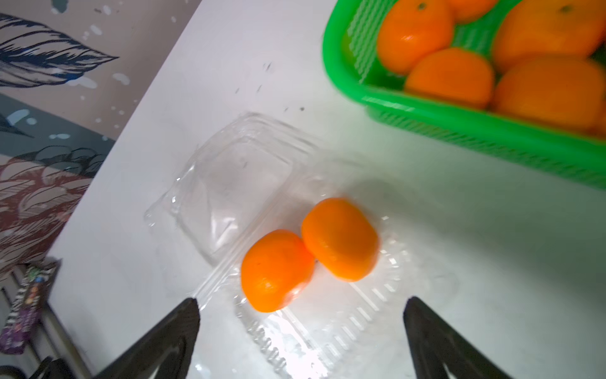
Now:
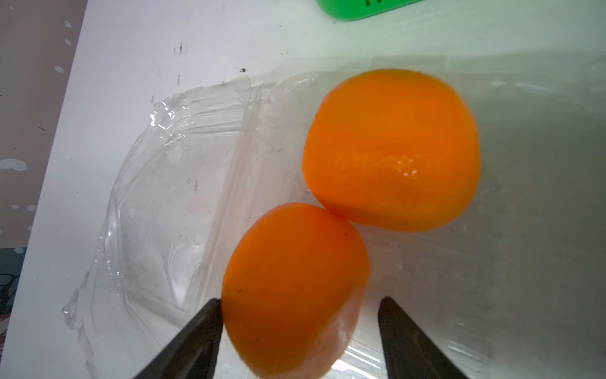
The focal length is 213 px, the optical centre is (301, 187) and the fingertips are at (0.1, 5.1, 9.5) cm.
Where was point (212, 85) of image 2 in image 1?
[278, 118]
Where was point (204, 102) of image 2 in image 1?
[268, 127]
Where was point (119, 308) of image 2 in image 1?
[172, 228]
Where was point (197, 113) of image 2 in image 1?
[262, 132]
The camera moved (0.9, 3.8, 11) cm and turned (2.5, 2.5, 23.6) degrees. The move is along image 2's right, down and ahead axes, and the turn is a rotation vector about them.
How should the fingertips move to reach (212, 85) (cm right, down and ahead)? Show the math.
Same point in image 1: (278, 118)
Lens distortion: small
Corrected for the turn = (278, 118) rotated by (-2.5, -2.5, -23.6) degrees = (245, 144)
Shift in y = 144 - 85 = 59 px
Pixels from centre = 144 - 187 = -43 px
Depth = (focal length · move down - pixels from centre · move ahead) / shift = (213 · 3.8 - (-43) · 11) / 59 = (809.4 - (-473)) / 59 = 1282.4 / 59 = 21.7 cm
Right of the camera ≈ -9.1 cm
Down from the camera ≈ -9.7 cm
From the fingertips = (right, down, depth) - fingertips = (-9.1, -9.7, 21.7) - (0.1, 5.1, 9.5) = (-9.2, -14.8, 12.2) cm
Is that point where the fingertips would close? no
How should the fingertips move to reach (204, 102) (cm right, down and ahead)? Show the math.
Same point in image 1: (268, 127)
Lens distortion: small
Corrected for the turn = (268, 127) rotated by (-2.5, -2.5, -23.6) degrees = (240, 156)
Shift in y = 156 - 102 = 54 px
Pixels from centre = 156 - 187 = -31 px
Depth = (focal length · move down - pixels from centre · move ahead) / shift = (213 · 3.8 - (-31) · 11) / 54 = (809.4 - (-341)) / 54 = 1150.4 / 54 = 21.3 cm
Right of the camera ≈ -9.7 cm
Down from the camera ≈ -7.9 cm
From the fingertips = (right, down, depth) - fingertips = (-9.7, -7.9, 21.3) - (0.1, 5.1, 9.5) = (-9.8, -13.0, 11.8) cm
Is that point where the fingertips would close? no
